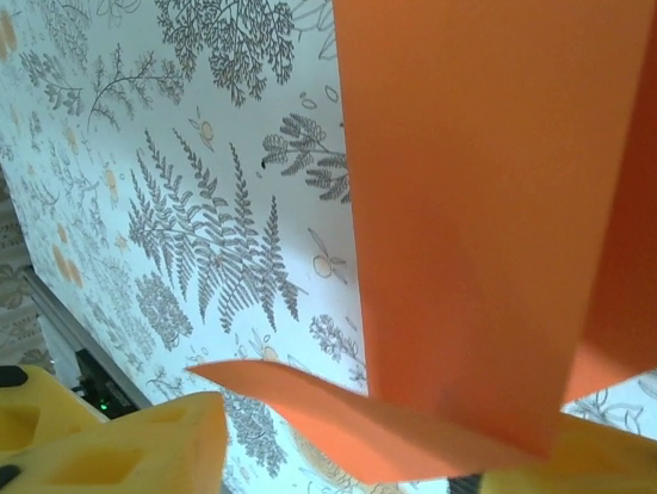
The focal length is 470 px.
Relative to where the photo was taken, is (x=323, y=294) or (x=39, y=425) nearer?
(x=39, y=425)

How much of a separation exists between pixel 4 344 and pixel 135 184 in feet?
1.85

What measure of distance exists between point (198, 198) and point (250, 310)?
5.5cm

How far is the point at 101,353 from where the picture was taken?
0.45m

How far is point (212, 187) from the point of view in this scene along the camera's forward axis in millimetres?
195

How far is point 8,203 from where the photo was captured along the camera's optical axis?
0.61 meters

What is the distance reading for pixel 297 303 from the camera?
17.9 cm

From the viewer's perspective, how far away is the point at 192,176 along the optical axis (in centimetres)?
20.5

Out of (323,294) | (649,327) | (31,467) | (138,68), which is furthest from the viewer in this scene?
(138,68)

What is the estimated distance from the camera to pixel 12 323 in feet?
2.16

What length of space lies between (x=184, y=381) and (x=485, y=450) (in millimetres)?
267

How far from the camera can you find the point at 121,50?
0.21 m

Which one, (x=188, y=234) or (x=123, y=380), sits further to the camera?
(x=123, y=380)

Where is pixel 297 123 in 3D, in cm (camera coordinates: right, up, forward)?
(-1.0, 3.9, 14.5)

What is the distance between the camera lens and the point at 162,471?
0.204 feet

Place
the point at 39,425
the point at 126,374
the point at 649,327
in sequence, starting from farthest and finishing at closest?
the point at 126,374 > the point at 39,425 > the point at 649,327

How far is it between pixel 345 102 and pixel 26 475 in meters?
0.10

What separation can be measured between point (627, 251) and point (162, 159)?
0.19m

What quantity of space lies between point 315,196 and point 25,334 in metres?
0.70

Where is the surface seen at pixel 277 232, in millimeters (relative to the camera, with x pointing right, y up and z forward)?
(-19, 6, 172)

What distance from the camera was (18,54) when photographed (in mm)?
330

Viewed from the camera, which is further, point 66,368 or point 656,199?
point 66,368

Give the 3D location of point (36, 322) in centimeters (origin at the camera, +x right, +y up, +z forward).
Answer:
(-42.8, -11.1, 68.1)
